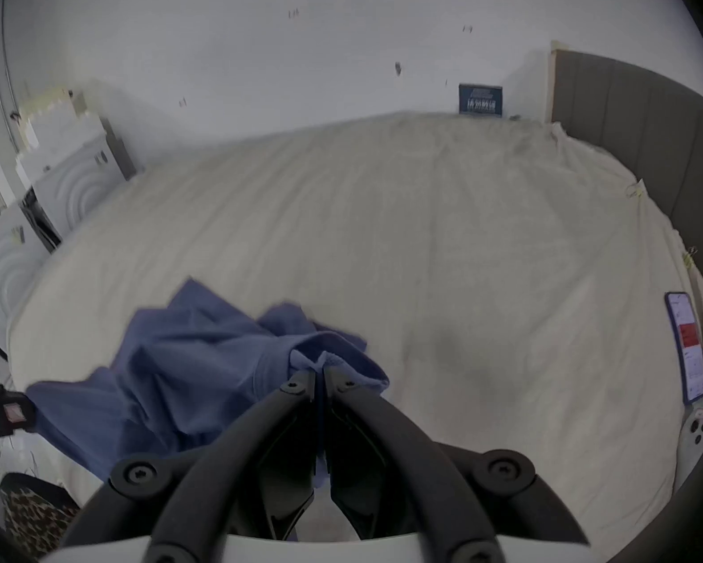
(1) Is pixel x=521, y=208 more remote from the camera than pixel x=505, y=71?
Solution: No.
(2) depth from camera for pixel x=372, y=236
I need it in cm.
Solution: 33.8
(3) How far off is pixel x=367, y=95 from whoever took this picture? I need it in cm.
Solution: 77.6
